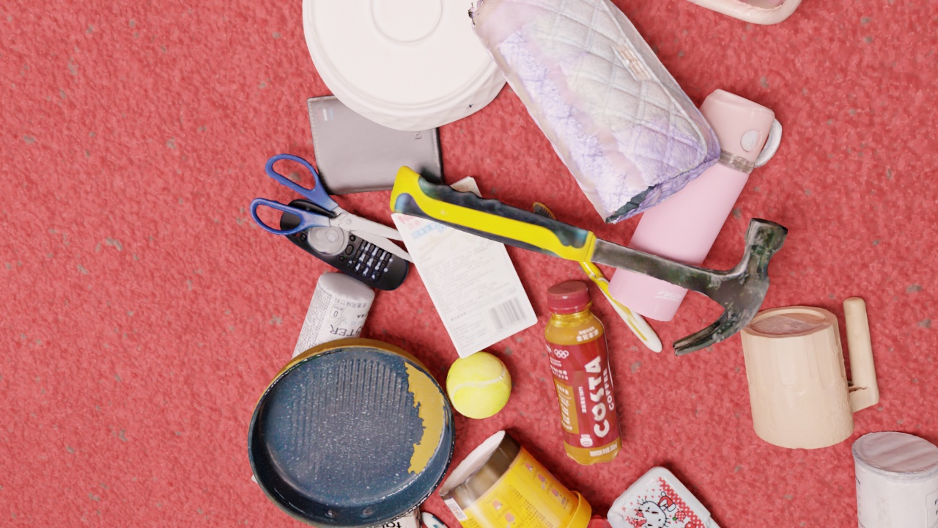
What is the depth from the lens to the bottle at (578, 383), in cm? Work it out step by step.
Edges: (566, 280), (595, 463)
Real span across the line of sight ≈ 17.9 cm
Apparent span = sqrt((595 - 566)^2 + (463 - 280)^2) = 185 px
Focal length ≈ 670 px
Distance from the camera = focal length * real span / apparent span = 670 * 17.9 / 185 = 64.8 cm
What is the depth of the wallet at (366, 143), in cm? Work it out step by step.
Edges: (313, 145), (439, 145)
Real span across the line of sight ≈ 12.1 cm
Apparent span = 439 - 313 = 126 px
Distance from the camera = focal length * real span / apparent span = 670 * 12.1 / 126 = 64.3 cm
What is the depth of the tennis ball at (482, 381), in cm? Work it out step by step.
Edges: (479, 351), (479, 419)
Real span across the line of sight ≈ 6.7 cm
Apparent span = 419 - 351 = 68 px
Distance from the camera = focal length * real span / apparent span = 670 * 6.7 / 68 = 66.0 cm
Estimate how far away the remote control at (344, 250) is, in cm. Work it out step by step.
Edges: (282, 213), (400, 286)
Real span across the line of sight ≈ 13.8 cm
Apparent span = sqrt((400 - 282)^2 + (286 - 213)^2) = 139 px
Distance from the camera = focal length * real span / apparent span = 670 * 13.8 / 139 = 66.5 cm
